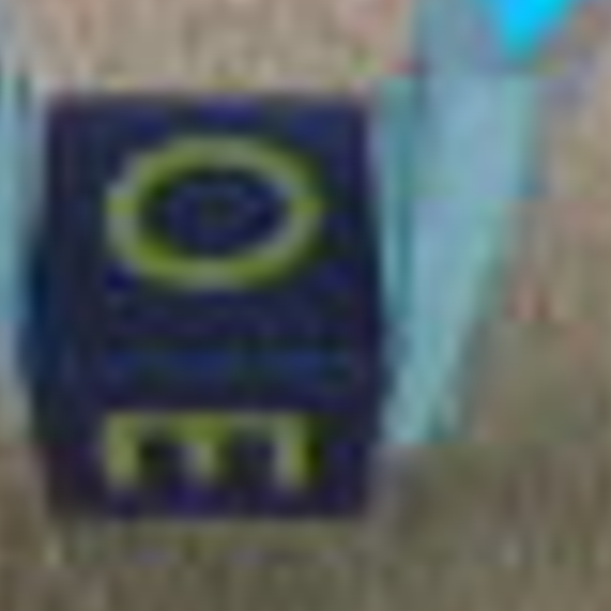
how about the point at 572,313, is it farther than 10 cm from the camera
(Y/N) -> Y.
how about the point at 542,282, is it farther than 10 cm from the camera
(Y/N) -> Y.
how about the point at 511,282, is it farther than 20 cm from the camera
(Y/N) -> Y.
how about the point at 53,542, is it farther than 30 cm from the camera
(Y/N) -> N.
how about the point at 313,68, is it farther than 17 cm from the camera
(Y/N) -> Y.
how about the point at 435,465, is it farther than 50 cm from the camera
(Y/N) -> N.
